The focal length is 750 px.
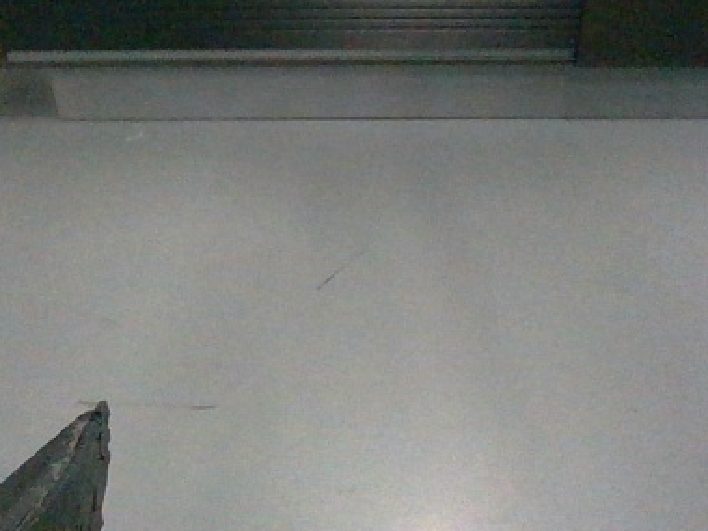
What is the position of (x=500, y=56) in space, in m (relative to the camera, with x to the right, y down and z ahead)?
(0.332, -0.474, 1.699)

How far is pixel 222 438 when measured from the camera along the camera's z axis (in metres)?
0.925

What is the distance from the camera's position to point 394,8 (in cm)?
164.1

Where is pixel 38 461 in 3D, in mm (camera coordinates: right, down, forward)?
(-37, 23, 86)

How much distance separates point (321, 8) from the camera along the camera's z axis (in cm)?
163.8

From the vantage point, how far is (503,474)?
0.880m

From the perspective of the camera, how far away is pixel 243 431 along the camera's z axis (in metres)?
0.938

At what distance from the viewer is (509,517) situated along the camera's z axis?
82.5cm

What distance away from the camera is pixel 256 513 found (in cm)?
82.7

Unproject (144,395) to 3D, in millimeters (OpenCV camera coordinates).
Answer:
(-279, 174, 994)

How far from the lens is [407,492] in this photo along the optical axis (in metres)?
0.854

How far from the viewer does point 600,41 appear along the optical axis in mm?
1679
